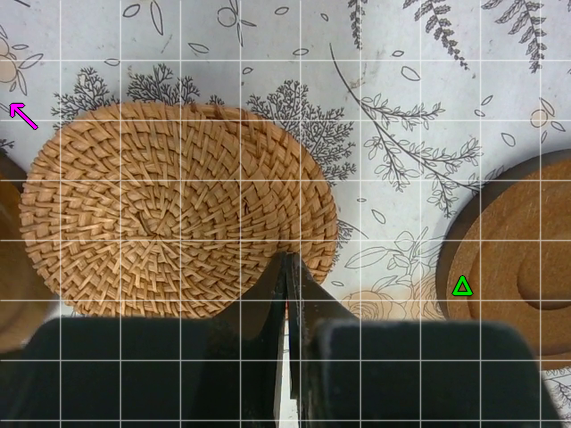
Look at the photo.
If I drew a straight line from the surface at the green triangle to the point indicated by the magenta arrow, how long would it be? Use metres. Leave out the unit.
0.198
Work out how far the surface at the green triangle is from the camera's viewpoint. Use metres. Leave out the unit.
0.154
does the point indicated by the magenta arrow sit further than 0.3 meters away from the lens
No.
